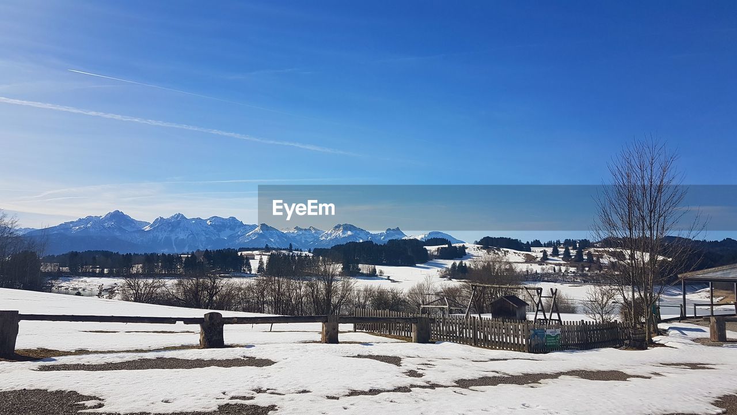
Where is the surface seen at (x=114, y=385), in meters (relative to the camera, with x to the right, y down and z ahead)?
(-4.66, 3.26, 8.84)

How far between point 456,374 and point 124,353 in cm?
874

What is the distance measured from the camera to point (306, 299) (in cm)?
7594

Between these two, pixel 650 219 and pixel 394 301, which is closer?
pixel 650 219

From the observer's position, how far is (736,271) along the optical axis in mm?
35469

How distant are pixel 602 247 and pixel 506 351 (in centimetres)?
1433

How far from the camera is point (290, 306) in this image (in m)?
75.4

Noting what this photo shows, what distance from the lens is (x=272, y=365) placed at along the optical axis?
11.8 metres

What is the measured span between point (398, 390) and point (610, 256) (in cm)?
2334

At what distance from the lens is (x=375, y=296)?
72875 mm

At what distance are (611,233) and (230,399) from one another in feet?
78.3

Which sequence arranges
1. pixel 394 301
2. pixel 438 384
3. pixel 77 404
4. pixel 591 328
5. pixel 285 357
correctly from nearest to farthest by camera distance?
pixel 77 404
pixel 438 384
pixel 285 357
pixel 591 328
pixel 394 301

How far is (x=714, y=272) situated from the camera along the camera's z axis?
36.4 m

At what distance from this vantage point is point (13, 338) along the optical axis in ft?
37.5

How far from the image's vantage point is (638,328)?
22562 mm

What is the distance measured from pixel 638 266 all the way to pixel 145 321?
2356cm

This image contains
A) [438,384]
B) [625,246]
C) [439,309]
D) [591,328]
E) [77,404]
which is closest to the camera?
[77,404]

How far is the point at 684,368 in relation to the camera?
16.1 metres

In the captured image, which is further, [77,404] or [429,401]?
[429,401]

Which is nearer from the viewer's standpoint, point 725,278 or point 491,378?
point 491,378

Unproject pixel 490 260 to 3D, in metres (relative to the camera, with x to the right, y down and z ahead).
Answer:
(17.71, 7.74, 70.00)

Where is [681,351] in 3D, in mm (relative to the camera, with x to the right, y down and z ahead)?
(13570, 6230, 20875)

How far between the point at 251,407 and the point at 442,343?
12515mm
